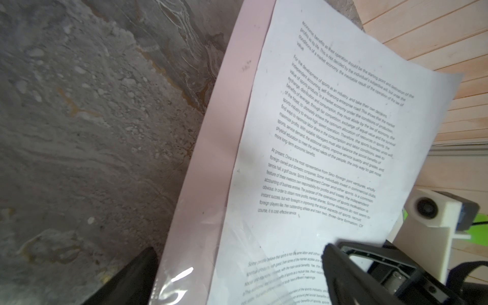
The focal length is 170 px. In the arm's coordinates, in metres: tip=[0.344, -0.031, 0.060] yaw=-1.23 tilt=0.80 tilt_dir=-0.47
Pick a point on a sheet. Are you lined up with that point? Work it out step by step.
Sheet: at (346, 111)
Going straight down, the gripper lands at: (208, 237)
Offset right in the picture ≈ 0.123 m
Offset up in the picture ≈ 0.095 m
Picture right, in the arm's axes = (cos(yaw), sin(yaw)) = (cos(-1.23), sin(-1.23)) = (0.334, -0.942)
Picture up, in the arm's axes = (-sin(yaw), cos(yaw)) = (0.942, 0.334)
Move = offset right · picture right + offset up · picture up = 0.123 · (0.334, -0.942) + 0.095 · (0.942, 0.334) = (0.131, -0.084) m
Goal = tip + move = (0.344, -0.031) + (0.131, -0.084) = (0.475, -0.115) m
Length of the move = √(0.131² + (-0.084)²) = 0.156 m
Lined up (within 0.02 m)? 0.156 ≥ 0.02, so no
